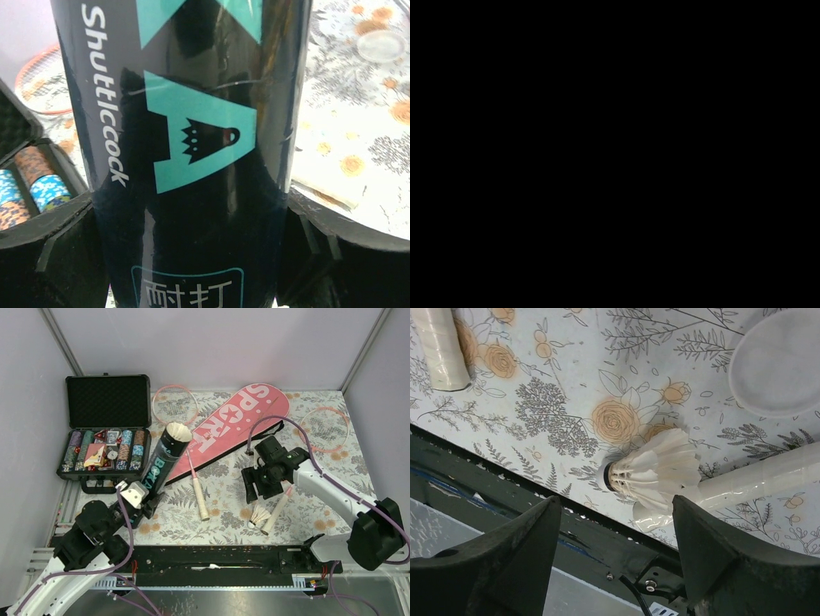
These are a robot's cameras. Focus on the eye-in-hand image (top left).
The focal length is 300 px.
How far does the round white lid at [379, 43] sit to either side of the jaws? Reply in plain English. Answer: Something like 273 mm to the right.
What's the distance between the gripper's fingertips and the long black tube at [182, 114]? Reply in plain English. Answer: 91 mm from the fingertips.
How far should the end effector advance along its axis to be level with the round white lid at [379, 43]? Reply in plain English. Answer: Looks like 324 mm.
